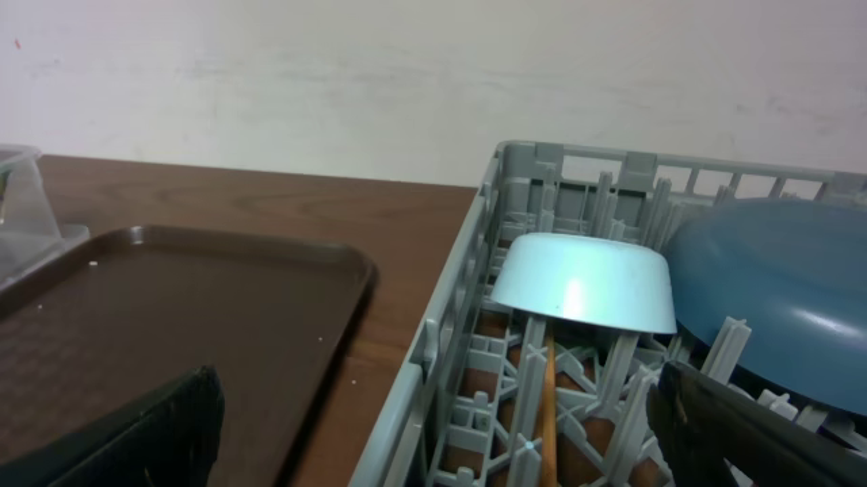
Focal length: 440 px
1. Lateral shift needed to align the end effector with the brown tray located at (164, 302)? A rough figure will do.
0.23 meters to the left
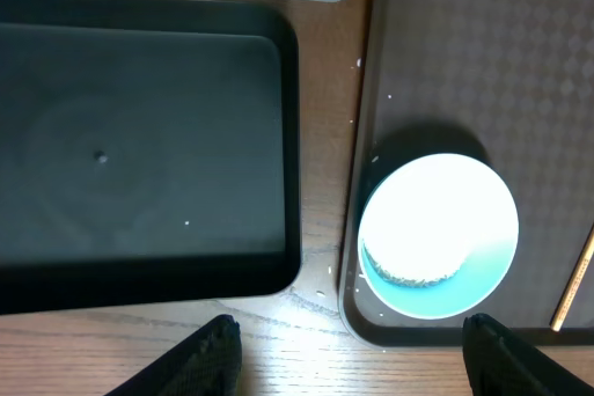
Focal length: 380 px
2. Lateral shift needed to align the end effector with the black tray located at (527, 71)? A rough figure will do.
0.14 meters to the right
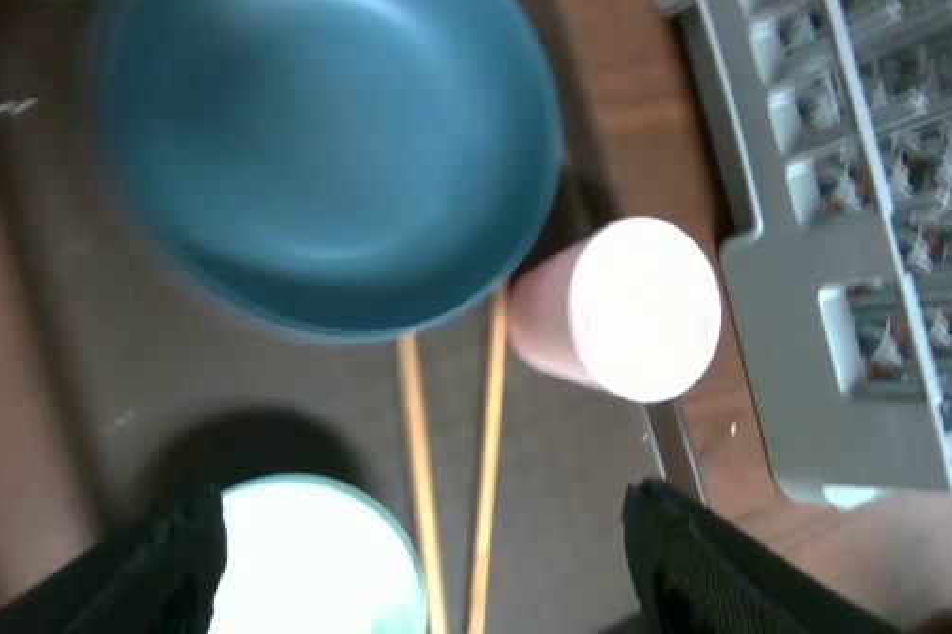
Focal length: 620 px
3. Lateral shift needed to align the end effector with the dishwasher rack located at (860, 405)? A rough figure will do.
0.23 meters to the right
